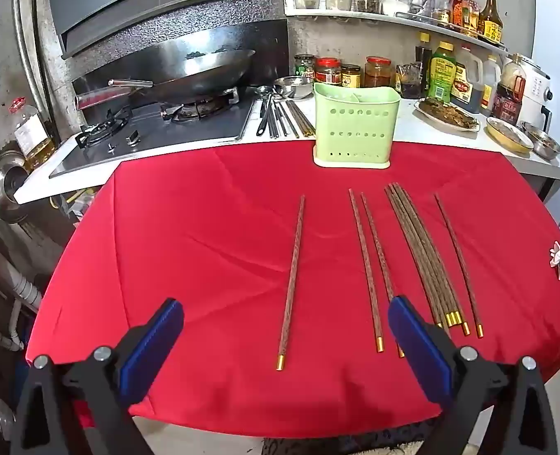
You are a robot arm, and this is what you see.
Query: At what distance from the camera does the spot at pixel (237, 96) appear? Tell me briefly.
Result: 661 millimetres.
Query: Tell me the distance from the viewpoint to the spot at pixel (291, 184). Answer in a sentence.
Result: I'd say 412 millimetres.
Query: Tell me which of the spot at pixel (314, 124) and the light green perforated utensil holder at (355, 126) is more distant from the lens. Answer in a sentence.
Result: The spot at pixel (314, 124) is further.
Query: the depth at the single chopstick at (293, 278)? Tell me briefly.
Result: Close to 289 millimetres.
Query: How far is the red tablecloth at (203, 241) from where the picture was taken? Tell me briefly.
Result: Estimated at 343 millimetres.
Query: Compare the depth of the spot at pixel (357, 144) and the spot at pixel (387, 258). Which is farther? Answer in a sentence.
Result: My answer is the spot at pixel (357, 144).
